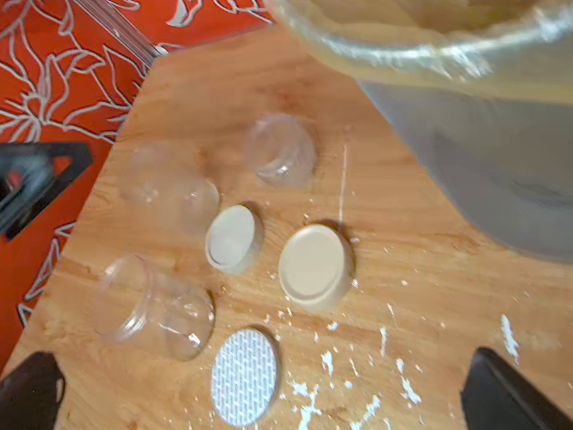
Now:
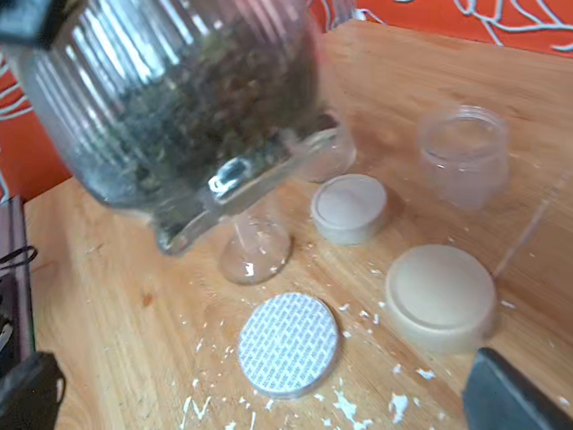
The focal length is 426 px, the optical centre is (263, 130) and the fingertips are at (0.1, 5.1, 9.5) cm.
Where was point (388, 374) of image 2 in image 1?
[313, 344]
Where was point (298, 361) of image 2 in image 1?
[257, 384]
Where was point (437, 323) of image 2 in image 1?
[322, 288]
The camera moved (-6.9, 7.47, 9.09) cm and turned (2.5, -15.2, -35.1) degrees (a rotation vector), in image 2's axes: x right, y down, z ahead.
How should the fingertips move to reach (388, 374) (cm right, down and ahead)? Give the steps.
Match in image 1: (313, 344)
Lens distortion: small, but non-square pixels can throw off triangulation
Estimated depth ≈ 31.7 cm
Right of the camera ≈ 9.4 cm
Down from the camera ≈ 16.9 cm
From the fingertips = (right, down, depth) - fingertips = (9.4, 16.9, 31.7) - (0.1, 5.1, 9.5) = (9.3, 11.8, 22.2) cm
Between the fingers? no
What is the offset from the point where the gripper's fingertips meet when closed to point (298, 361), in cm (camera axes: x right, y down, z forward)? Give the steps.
Match in image 1: (257, 384)
Lens distortion: small, but non-square pixels can throw off triangulation
Estimated depth ≈ 33.5 cm
Right of the camera ≈ 2.8 cm
Down from the camera ≈ 16.9 cm
From the fingertips = (right, down, depth) - fingertips = (2.8, 16.9, 33.5) - (0.1, 5.1, 9.5) = (2.7, 11.8, 24.0) cm
Between the fingers? no
